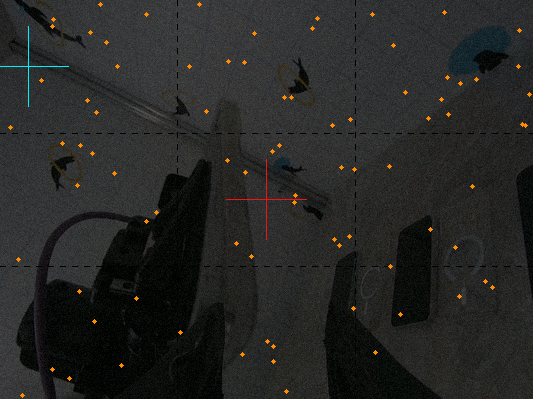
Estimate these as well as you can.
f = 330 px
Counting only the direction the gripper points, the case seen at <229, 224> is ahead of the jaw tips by 3.7 centimeters.
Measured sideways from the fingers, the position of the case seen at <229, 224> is 1.8 centimeters left.
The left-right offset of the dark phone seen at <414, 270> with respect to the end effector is 18.0 centimeters right.
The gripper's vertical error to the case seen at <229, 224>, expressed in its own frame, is 1.0 centimeters up.
